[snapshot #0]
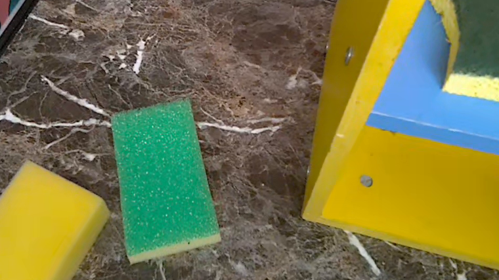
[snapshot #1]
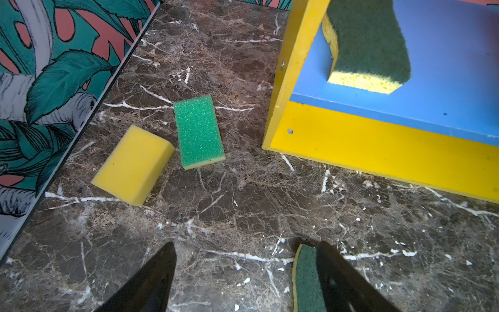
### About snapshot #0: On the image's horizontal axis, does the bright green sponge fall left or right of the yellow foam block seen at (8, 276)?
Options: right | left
right

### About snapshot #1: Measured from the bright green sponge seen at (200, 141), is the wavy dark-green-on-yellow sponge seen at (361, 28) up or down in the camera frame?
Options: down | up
up

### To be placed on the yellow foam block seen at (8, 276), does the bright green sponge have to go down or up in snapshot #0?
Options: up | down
down

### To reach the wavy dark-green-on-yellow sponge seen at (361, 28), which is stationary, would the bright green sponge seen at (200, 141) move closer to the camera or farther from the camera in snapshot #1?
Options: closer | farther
closer

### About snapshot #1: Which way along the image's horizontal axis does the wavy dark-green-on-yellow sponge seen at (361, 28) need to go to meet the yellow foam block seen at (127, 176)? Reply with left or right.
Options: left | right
left

